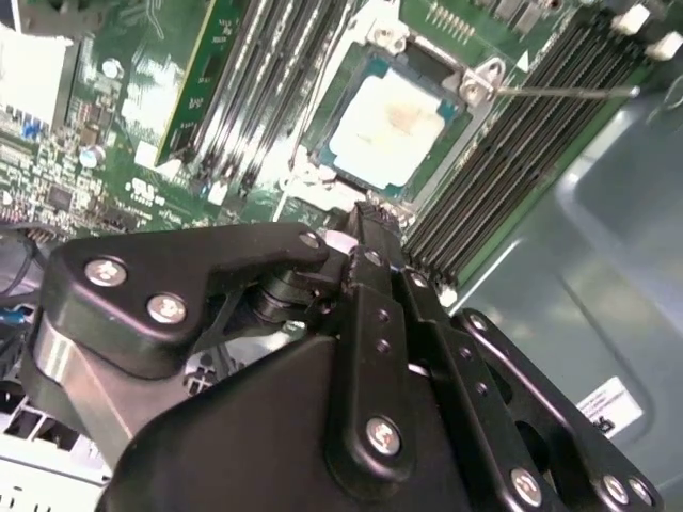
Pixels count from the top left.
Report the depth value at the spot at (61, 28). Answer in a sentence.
Looking through the camera, the spot at (61, 28) is about 137 mm away.
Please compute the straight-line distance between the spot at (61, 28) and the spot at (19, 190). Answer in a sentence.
Between the spot at (61, 28) and the spot at (19, 190), the distance is 119 mm.
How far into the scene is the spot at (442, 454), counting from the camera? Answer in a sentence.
The camera sees the spot at (442, 454) at a depth of 74 mm.
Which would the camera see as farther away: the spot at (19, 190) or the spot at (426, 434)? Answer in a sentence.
When the spot at (19, 190) and the spot at (426, 434) are compared by camera distance, the farther is the spot at (19, 190).
